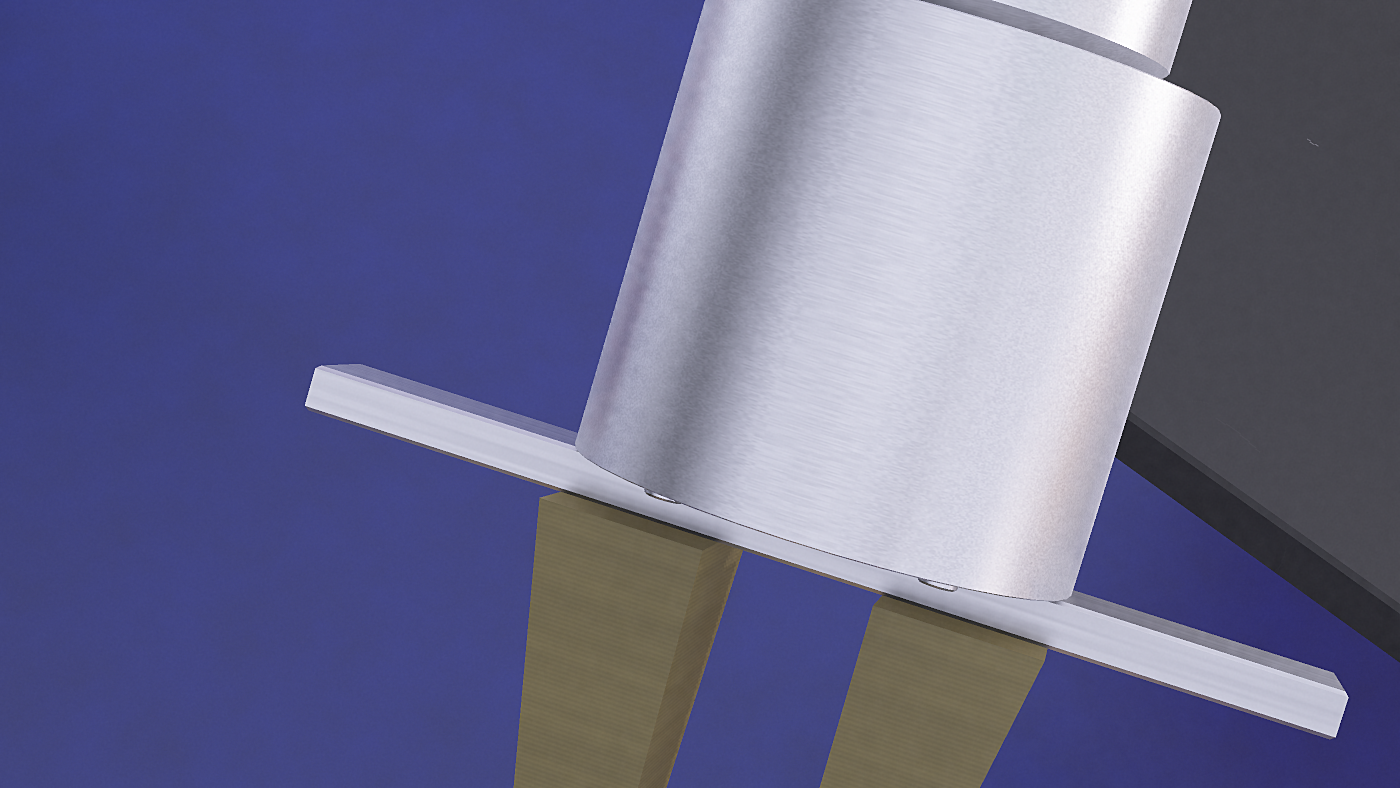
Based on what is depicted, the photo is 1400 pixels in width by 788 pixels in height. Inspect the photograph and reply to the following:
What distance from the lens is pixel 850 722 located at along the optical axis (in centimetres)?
27.6

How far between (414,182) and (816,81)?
171.0cm

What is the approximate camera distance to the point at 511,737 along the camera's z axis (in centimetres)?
169.7

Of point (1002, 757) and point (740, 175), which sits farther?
point (1002, 757)

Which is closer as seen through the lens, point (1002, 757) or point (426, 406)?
point (426, 406)

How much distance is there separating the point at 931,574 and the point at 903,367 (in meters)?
0.02

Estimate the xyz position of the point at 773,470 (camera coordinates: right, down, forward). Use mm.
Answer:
(8, 9, 260)

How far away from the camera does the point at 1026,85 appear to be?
256mm

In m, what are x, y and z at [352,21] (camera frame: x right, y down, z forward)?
(-0.304, -0.326, 2.029)

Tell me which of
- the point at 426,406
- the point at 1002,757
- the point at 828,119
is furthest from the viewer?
the point at 1002,757

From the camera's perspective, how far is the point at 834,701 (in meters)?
1.73

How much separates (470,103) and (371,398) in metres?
1.72

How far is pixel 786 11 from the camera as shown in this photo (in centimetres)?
26.4

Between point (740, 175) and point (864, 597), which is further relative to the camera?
point (864, 597)

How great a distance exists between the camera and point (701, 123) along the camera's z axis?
0.27 meters

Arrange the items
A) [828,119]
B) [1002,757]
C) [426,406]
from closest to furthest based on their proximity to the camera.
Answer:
1. [828,119]
2. [426,406]
3. [1002,757]

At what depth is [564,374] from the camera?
1.86 metres

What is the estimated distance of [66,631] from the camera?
1716mm

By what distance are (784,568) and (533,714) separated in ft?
4.93

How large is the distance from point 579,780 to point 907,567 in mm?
53

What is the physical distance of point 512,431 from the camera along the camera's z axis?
0.29 meters

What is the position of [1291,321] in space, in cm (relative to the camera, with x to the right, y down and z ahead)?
(21.8, -2.7, 85.4)

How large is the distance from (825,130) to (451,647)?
150.1 cm
